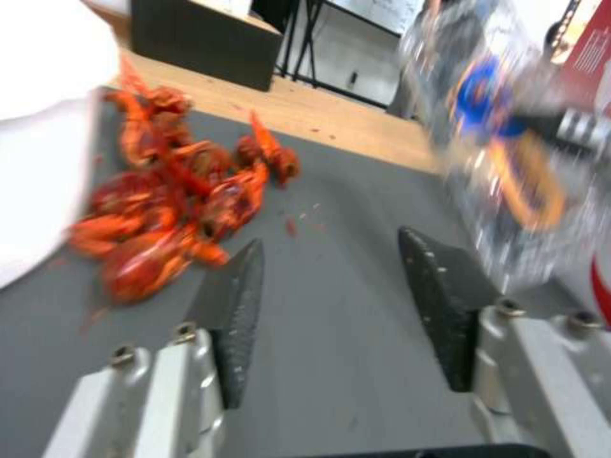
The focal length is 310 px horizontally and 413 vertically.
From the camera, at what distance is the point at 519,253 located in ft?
0.805

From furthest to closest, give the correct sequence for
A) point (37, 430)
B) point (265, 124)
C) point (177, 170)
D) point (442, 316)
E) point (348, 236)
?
1. point (265, 124)
2. point (348, 236)
3. point (177, 170)
4. point (37, 430)
5. point (442, 316)

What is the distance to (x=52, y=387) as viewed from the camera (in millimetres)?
148

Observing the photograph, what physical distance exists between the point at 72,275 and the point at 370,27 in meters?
3.120

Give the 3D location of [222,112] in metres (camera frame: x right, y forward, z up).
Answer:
(-0.115, 0.430, 0.127)

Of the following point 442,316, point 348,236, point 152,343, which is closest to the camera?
point 442,316

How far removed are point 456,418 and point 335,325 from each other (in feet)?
0.316

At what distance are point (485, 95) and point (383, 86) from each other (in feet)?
10.308

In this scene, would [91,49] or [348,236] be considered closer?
[91,49]

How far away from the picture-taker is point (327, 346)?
0.220 m

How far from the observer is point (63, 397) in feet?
0.482

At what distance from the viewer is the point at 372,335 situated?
24.0 cm

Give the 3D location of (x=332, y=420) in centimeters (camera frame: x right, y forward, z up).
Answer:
(1.6, 18.5, -8.4)

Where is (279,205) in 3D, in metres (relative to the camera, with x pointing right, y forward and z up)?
(-0.026, 0.316, 0.022)

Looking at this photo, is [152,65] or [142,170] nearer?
[142,170]

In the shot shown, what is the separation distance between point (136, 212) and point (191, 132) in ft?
0.561

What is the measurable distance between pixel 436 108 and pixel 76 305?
299mm

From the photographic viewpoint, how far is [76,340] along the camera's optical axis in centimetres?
16.5

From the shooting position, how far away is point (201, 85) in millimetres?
471

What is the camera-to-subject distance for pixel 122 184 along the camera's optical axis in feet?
0.728

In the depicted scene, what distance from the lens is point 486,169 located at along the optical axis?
0.258 meters

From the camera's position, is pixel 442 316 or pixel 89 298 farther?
pixel 89 298

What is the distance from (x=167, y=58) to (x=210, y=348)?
500 mm
